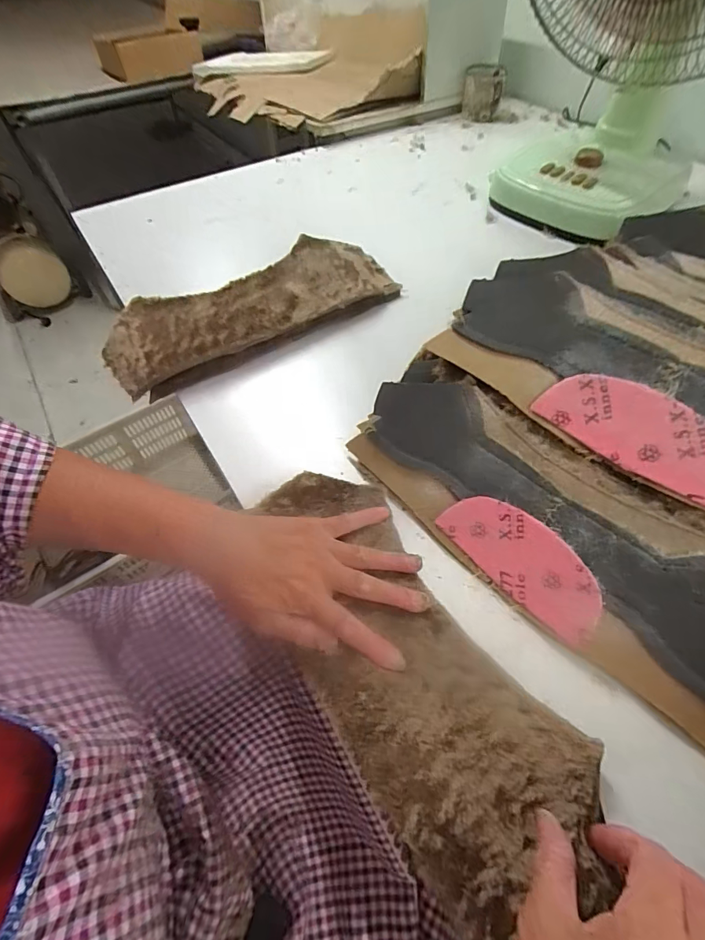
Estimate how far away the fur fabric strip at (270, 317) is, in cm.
52.4
